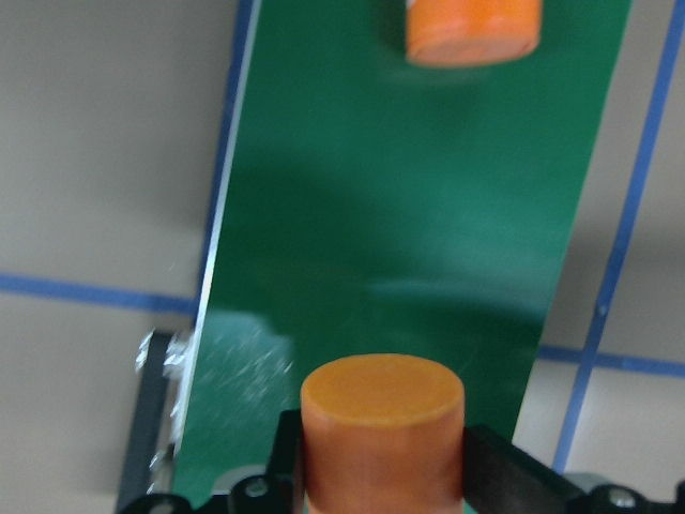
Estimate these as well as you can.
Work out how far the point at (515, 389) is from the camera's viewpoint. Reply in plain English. Close to 0.223 metres.
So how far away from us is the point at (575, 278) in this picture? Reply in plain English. Roughly 0.305 metres from the viewpoint.
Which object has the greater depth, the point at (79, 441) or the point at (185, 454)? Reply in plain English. The point at (79, 441), I'd say.
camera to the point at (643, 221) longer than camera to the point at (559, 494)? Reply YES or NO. YES
